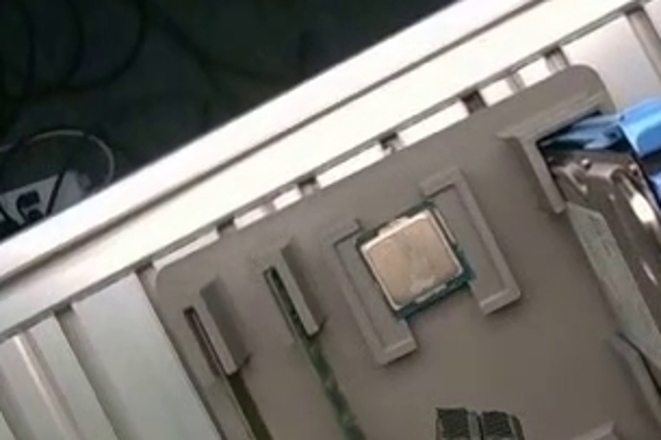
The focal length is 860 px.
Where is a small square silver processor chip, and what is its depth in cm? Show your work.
Pixel: (410, 254)
Opposite edges: (392, 221), (433, 297)
Size in pixels = √((433 - 392)² + (297 - 221)²) = 86 px
Physical size ≈ 3.5 cm
Distance from the camera = focal length × physical size / size in pixels = 860 × 3.5 / 86 = 35.0 cm
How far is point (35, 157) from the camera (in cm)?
121.5
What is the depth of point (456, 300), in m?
0.359
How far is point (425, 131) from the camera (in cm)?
36.8
